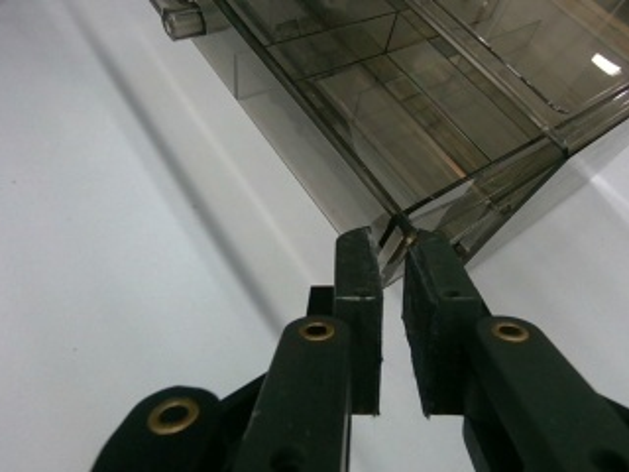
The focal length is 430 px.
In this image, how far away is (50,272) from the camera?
0.622 feet

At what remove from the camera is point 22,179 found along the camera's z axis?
0.689ft

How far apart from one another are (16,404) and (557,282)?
238 millimetres

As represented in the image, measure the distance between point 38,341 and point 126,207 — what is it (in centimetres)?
6.6

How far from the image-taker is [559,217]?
0.743 ft

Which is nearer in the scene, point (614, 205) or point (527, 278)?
point (527, 278)

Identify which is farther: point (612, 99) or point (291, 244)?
point (291, 244)

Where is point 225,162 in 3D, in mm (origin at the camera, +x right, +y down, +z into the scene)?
(-45, -38, 224)

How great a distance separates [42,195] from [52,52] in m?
0.097

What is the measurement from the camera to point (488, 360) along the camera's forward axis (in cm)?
6.2

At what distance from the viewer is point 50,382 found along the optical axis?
169 mm

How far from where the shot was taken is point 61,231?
19.9 cm

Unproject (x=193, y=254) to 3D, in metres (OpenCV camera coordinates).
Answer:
(-0.054, 0.008, 0.199)

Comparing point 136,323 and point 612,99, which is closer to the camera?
point 612,99

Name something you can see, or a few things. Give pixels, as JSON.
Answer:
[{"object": "box", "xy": [486, 89]}]

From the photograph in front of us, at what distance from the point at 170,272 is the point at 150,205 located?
3.7 cm

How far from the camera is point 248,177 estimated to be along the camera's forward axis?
0.726ft

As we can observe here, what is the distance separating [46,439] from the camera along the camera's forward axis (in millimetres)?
160
